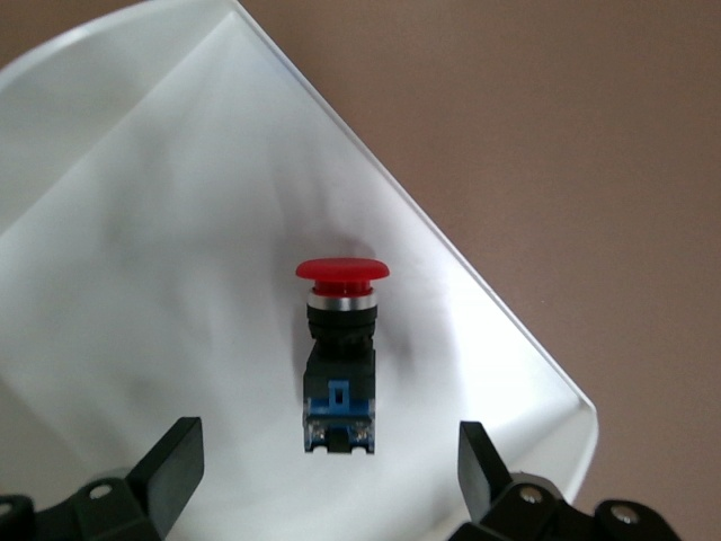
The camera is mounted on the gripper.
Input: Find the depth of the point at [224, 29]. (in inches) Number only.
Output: 7.7
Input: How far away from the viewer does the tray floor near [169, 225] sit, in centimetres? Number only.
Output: 20.7
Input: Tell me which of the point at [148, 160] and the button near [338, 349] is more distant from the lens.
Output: point at [148, 160]
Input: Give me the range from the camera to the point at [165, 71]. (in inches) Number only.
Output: 7.8
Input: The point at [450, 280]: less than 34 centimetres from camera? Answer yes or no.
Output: yes
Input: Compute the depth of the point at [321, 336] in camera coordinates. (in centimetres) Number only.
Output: 17.7
